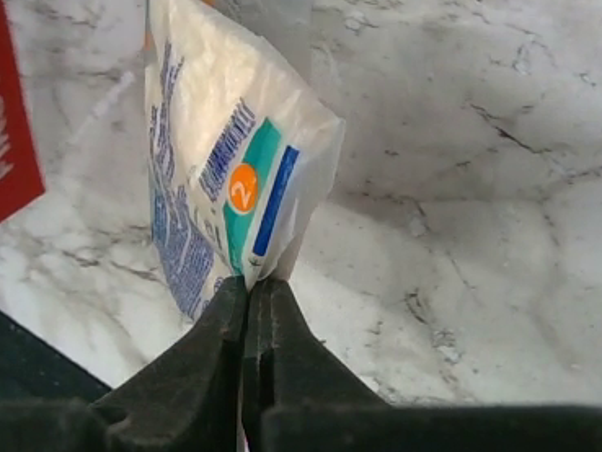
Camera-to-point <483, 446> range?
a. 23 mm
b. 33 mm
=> b. 33 mm
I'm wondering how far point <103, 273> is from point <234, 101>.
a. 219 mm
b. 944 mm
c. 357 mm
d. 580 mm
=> a. 219 mm
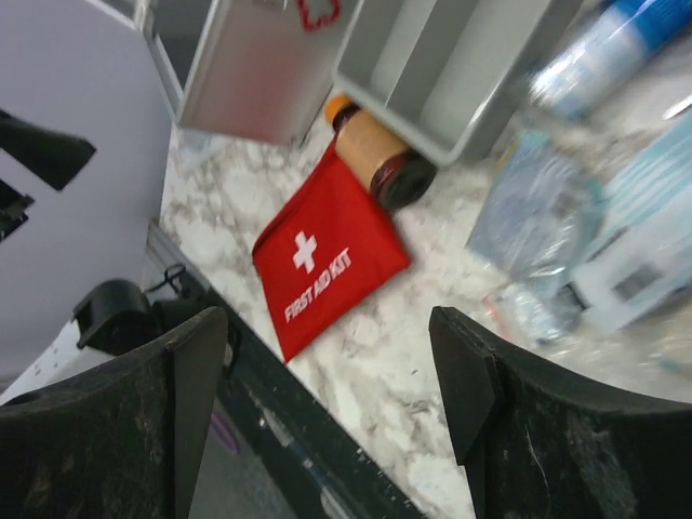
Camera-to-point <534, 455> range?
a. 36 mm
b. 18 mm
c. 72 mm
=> c. 72 mm
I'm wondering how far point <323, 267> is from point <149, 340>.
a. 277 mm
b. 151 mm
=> a. 277 mm
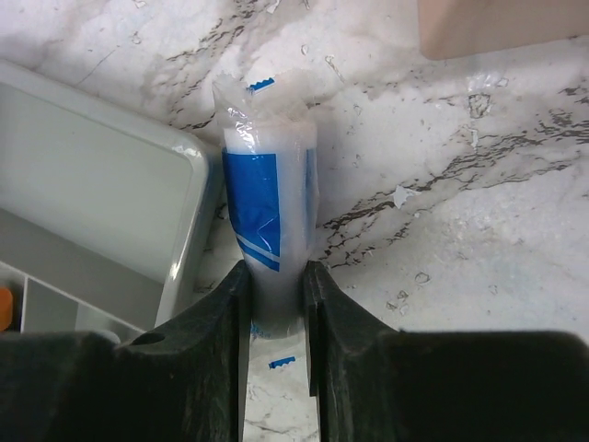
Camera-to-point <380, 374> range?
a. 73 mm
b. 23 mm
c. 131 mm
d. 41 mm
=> d. 41 mm
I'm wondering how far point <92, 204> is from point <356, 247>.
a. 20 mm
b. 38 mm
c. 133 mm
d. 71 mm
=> c. 133 mm
